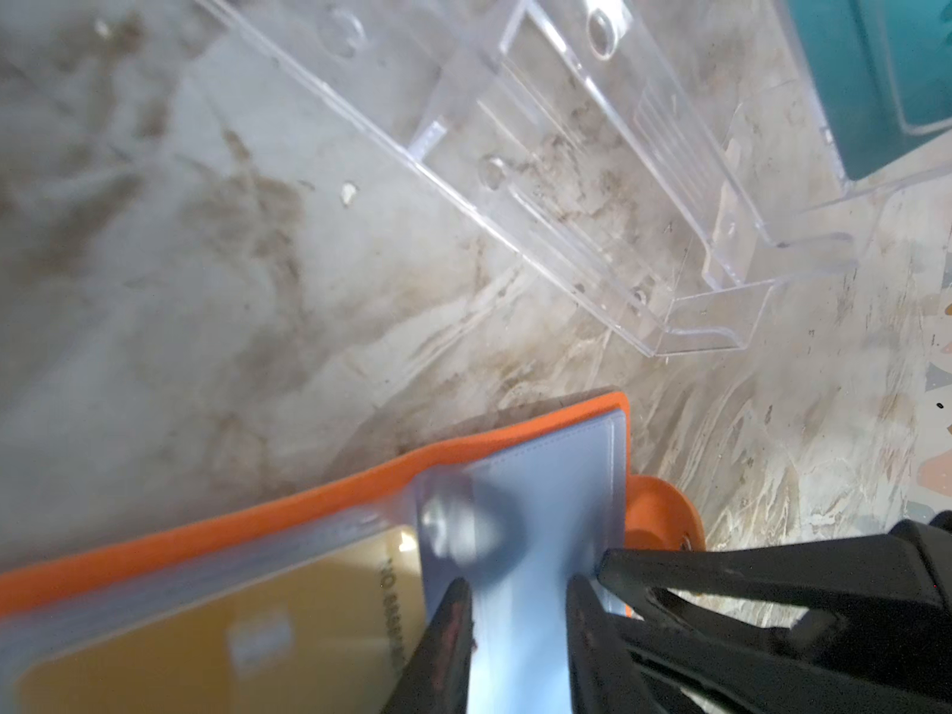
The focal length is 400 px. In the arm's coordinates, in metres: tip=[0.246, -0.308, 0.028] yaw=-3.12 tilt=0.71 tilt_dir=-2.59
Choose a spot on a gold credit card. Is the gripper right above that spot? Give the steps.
Gold credit card: pixel (202, 642)
Spot straight below the gripper: (486, 581)
Error right in the picture ≈ -0.057 m
Error up in the picture ≈ 0.016 m (measured parallel to the ground, though from here the point appears below the landing spot)
Picture right, in the arm's axes = (cos(yaw), sin(yaw)) = (cos(-3.12), sin(-3.12)) = (-1.000, -0.022)
Picture up, in the arm's axes = (-sin(yaw), cos(yaw)) = (0.022, -1.000)
Move = error right * picture right + error up * picture up = -0.057 * (-1.000, -0.022) + 0.016 * (0.022, -1.000) = (0.057, -0.015) m
Target = tip + move = (0.246, -0.308) + (0.057, -0.015) = (0.303, -0.323) m
Distance to move = sqrt(0.057^2 + (-0.015)^2) = 0.059 m
Lined up (within 0.02 m)? 0.059 >= 0.02, so no
